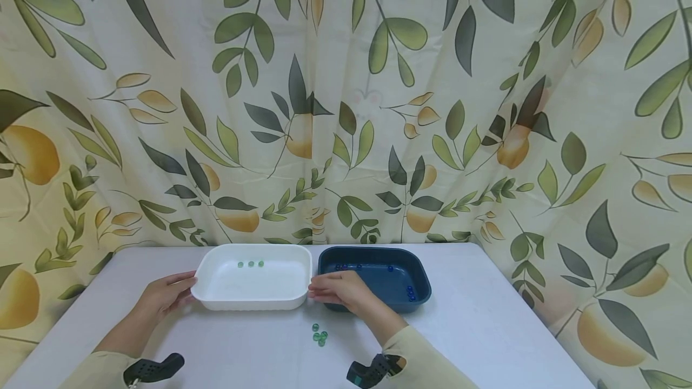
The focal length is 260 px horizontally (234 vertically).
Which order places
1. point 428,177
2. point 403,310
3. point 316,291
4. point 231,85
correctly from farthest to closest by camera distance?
point 428,177, point 403,310, point 316,291, point 231,85

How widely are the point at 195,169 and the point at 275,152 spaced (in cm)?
18.1

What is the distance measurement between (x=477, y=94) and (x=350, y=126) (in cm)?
26.4

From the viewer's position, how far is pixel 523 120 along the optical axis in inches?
23.07

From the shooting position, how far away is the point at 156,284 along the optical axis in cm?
48.0

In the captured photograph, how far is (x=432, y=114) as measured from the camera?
544 mm

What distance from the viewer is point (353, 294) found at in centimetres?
41.7

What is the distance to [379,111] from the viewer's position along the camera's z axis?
51.5 centimetres

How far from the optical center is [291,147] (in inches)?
22.01

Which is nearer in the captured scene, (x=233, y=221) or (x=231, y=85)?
(x=231, y=85)

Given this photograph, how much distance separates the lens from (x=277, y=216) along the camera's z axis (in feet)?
2.115

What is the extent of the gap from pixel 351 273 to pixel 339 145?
29.5 centimetres

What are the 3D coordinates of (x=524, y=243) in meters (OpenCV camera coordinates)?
(0.459, 0.131, 0.627)

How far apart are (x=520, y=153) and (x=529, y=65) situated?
205 mm

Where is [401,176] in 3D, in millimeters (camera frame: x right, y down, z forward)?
(152, -48, 593)

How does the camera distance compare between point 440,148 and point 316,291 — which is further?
point 440,148

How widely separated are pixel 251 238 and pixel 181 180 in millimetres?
231

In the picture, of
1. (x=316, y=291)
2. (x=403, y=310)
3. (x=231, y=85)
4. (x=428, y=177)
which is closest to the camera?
(x=231, y=85)

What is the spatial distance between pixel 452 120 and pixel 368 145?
188 mm

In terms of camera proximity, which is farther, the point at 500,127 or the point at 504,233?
the point at 504,233

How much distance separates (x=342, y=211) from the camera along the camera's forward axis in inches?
26.53

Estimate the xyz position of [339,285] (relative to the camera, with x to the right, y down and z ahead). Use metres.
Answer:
(0.007, 0.174, 0.448)

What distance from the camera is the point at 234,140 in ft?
1.640
